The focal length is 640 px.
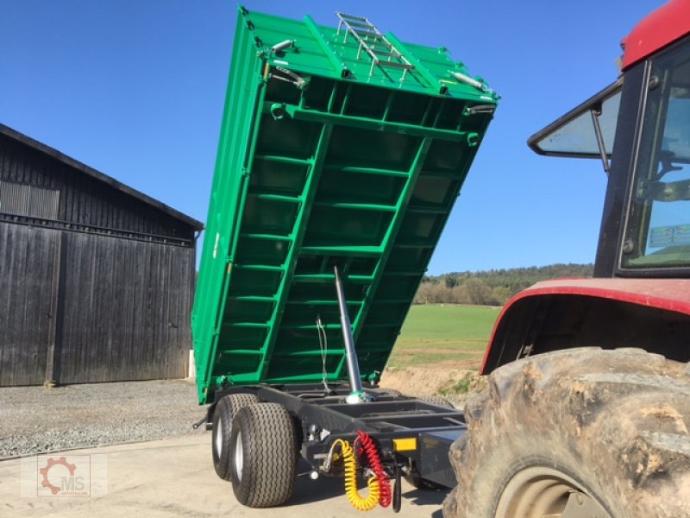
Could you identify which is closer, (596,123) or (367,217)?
(596,123)

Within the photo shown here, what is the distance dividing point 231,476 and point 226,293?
1745 millimetres

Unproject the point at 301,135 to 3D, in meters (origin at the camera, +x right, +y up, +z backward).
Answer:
(-0.38, 1.08, -5.56)

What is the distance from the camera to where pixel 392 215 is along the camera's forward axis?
6.27 meters

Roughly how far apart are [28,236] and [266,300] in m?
11.4

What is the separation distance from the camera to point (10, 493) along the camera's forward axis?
20.3 feet

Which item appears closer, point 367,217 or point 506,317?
point 506,317

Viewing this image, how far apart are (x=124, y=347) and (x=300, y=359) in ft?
36.8

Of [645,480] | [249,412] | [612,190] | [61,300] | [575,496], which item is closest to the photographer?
[645,480]

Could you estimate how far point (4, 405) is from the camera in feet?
41.7

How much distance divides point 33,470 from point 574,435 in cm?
693

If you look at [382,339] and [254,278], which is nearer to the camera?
[254,278]

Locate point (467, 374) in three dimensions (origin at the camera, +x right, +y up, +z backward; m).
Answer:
(3.35, -3.16, -17.48)

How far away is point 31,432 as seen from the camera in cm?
973

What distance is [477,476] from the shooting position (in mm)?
2520

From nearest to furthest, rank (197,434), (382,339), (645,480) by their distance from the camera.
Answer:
(645,480) → (382,339) → (197,434)

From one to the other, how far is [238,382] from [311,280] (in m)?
1.65

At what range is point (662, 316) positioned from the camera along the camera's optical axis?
98.7 inches

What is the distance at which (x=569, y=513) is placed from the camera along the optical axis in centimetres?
226

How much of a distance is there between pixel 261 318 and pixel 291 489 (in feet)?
6.02

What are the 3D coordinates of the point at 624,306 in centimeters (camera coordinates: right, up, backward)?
(120, -20, -273)

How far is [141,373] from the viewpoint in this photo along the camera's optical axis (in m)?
17.4

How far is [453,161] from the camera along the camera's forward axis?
6.21m
